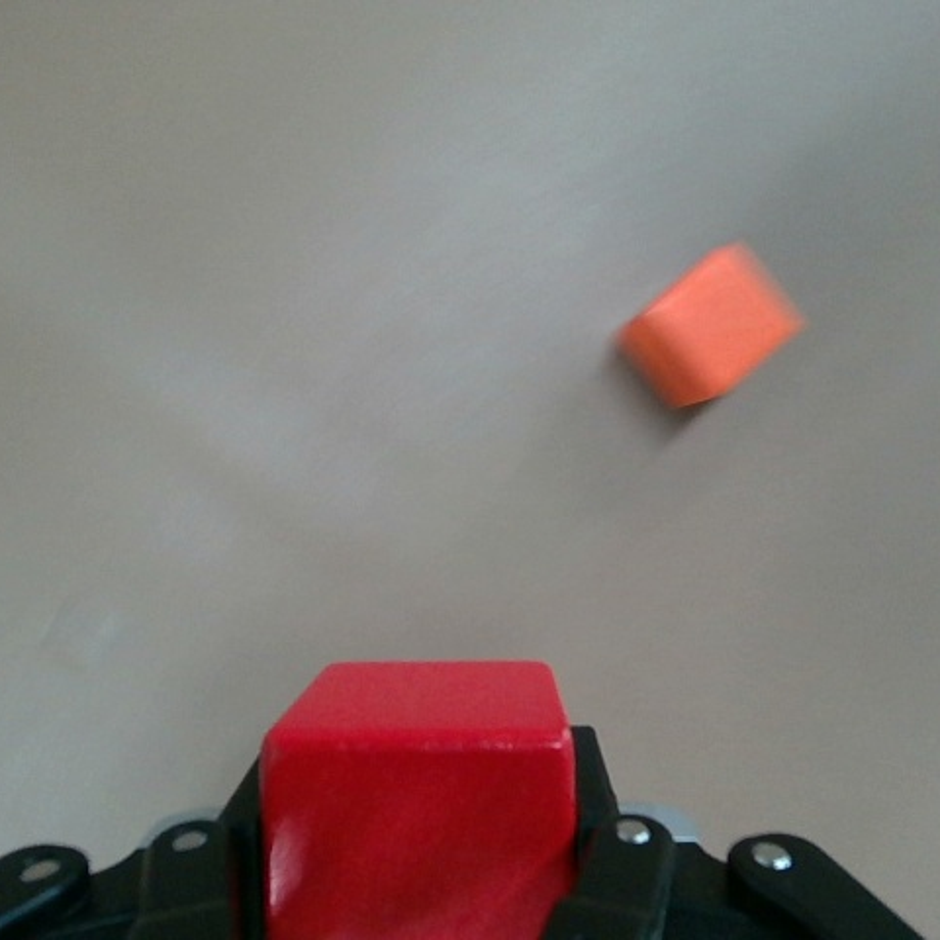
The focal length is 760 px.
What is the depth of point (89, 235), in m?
0.335
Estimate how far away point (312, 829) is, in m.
0.126
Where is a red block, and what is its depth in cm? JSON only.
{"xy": [422, 778], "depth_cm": 13.0}
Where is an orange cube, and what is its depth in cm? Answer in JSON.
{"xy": [725, 314], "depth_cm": 32.4}
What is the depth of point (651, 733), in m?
0.363
